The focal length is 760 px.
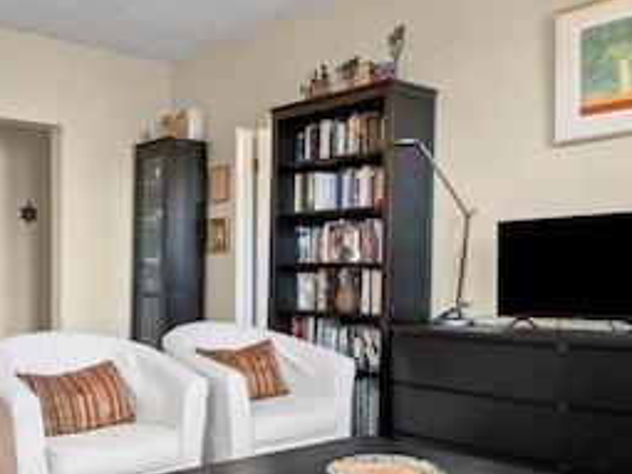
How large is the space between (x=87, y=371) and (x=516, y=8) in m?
2.67

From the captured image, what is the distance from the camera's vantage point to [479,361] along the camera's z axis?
11.2 ft

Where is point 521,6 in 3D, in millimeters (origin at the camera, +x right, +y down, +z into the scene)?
(962, -1106, 3888)

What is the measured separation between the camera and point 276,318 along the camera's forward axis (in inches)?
182

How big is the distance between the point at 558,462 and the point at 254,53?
3.39 m

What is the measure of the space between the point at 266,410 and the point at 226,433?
295 millimetres

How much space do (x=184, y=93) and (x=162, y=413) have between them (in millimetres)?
3453

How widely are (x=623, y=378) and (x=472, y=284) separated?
1135mm

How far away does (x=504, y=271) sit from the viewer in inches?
148

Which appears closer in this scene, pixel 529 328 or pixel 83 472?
pixel 83 472

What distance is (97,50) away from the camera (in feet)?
18.3

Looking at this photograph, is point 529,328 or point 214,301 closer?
point 529,328

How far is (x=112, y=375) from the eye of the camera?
3.03 meters

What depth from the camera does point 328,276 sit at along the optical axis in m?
4.48

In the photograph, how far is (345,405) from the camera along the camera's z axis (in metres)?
3.63

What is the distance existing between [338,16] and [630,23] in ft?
5.94

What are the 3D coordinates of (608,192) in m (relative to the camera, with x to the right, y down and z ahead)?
(1.26, -0.19, 3.55)

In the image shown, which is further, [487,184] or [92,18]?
[92,18]

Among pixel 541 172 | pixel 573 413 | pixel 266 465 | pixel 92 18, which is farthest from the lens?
pixel 92 18

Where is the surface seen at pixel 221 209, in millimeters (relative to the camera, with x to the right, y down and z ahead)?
(-705, -192, 5450)

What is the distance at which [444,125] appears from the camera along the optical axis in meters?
4.19

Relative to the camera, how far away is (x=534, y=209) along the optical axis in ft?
12.4

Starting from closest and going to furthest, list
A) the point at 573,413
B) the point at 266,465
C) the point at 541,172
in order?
the point at 266,465 → the point at 573,413 → the point at 541,172
